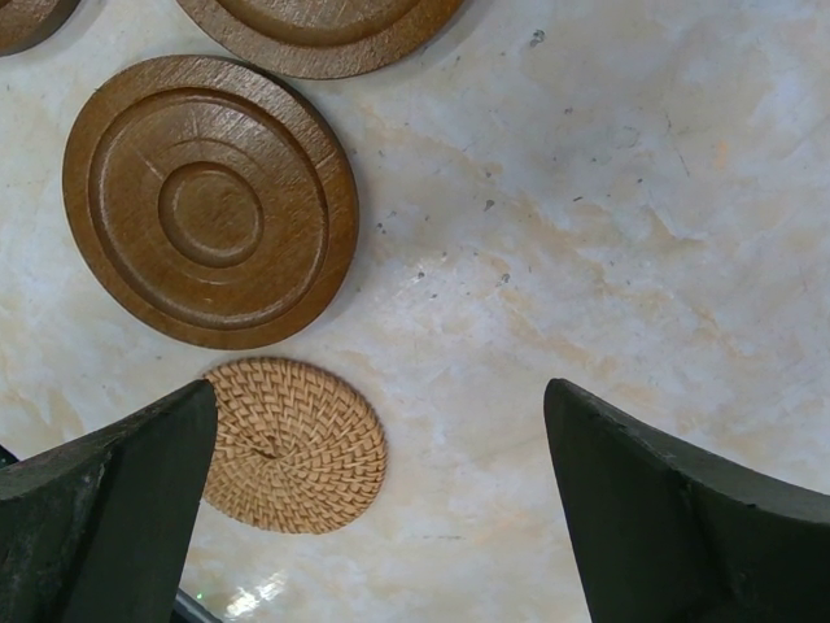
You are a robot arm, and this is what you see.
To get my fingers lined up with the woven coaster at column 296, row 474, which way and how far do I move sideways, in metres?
Left 0.042 m
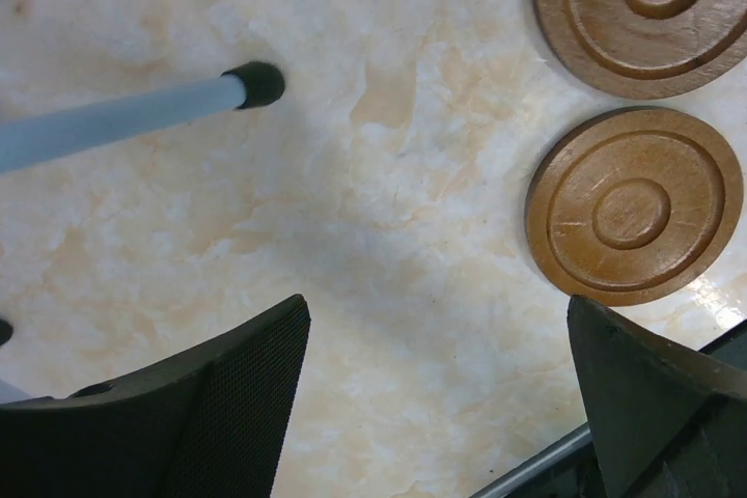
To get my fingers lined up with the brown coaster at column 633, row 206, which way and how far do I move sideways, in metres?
Right 0.102 m
